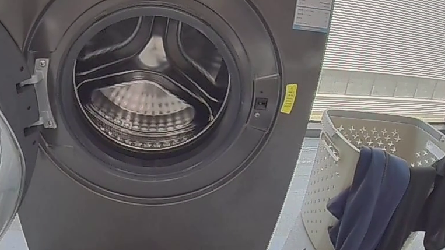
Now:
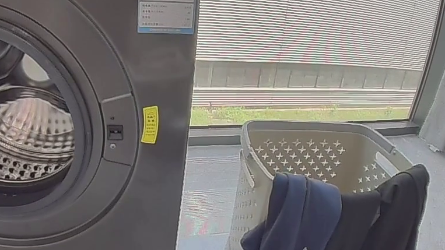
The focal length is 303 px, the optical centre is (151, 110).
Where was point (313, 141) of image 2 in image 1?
[376, 130]
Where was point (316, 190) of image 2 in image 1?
[391, 161]
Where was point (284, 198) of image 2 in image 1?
[369, 166]
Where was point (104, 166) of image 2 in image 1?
[245, 132]
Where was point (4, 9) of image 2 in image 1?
[194, 1]
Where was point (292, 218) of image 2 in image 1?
[374, 182]
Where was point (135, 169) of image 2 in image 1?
[269, 135]
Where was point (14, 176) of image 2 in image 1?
[148, 144]
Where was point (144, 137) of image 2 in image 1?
[282, 108]
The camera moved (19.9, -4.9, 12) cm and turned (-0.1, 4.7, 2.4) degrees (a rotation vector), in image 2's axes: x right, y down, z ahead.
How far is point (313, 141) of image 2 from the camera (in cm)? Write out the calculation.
In image 1: (376, 130)
Lens distortion: too large to triangulate
Estimated depth: about 73.1 cm
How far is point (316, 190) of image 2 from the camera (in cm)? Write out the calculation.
In image 1: (391, 161)
Lens distortion: too large to triangulate
Estimated depth: about 47.4 cm
